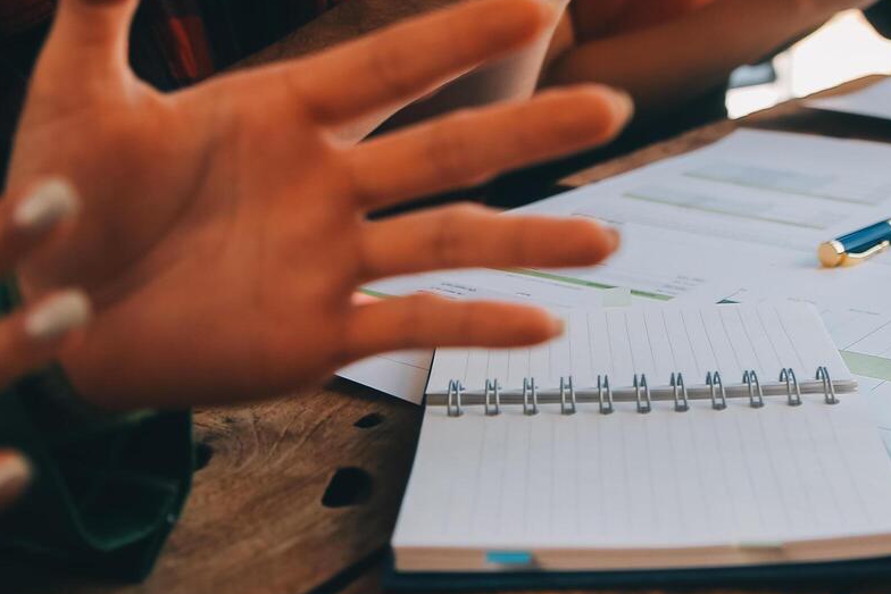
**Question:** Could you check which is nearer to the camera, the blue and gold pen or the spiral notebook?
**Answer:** the spiral notebook

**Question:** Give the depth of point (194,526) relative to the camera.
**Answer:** 389 millimetres

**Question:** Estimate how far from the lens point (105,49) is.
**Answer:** 344 millimetres

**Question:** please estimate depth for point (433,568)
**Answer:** 363 millimetres

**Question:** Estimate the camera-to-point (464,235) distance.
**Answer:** 342 millimetres

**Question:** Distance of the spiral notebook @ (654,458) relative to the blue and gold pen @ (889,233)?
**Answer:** 205 millimetres

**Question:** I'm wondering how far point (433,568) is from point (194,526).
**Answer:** 67 millimetres

